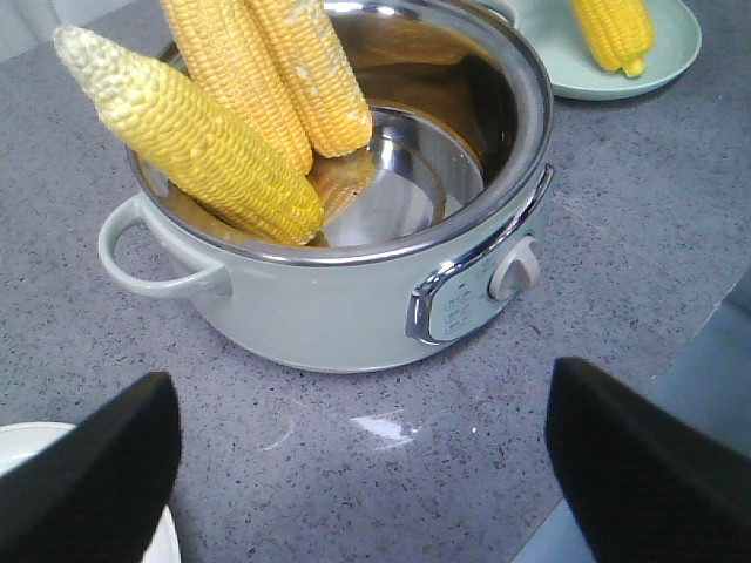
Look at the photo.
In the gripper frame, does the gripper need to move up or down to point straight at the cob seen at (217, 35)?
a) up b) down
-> a
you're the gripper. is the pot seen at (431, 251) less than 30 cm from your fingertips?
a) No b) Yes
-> b
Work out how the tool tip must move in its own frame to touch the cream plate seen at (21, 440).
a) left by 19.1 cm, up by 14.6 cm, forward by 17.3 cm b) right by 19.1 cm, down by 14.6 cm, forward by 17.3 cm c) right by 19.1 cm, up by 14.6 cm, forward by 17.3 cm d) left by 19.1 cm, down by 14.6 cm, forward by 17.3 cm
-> d
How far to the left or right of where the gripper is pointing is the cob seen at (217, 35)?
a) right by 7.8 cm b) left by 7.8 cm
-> b
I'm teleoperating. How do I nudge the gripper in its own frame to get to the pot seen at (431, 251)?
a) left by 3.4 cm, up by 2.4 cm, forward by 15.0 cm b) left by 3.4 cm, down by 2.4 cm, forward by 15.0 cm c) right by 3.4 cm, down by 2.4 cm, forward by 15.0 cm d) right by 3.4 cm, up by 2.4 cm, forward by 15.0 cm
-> c
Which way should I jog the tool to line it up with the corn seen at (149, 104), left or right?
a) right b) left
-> b
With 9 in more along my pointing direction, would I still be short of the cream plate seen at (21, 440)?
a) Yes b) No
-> b
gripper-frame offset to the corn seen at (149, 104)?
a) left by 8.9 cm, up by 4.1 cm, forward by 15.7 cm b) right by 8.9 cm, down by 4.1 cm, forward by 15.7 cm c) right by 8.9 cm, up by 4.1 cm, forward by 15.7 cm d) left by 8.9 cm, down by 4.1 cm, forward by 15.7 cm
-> a
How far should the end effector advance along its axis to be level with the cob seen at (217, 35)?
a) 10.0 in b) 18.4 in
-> a
